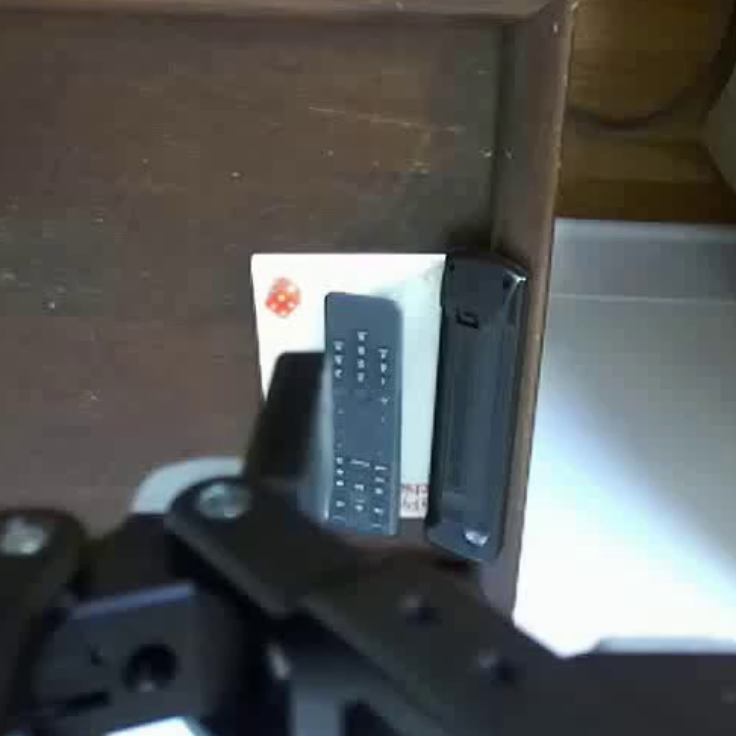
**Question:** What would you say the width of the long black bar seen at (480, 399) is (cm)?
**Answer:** Roughly 4.7 centimetres.

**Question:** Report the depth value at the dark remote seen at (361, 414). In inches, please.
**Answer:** 25.5 inches or so.

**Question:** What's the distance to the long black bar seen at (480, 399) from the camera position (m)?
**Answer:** About 0.631 metres.

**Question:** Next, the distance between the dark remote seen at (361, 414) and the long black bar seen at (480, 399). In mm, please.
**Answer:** That's roughly 71 millimetres.

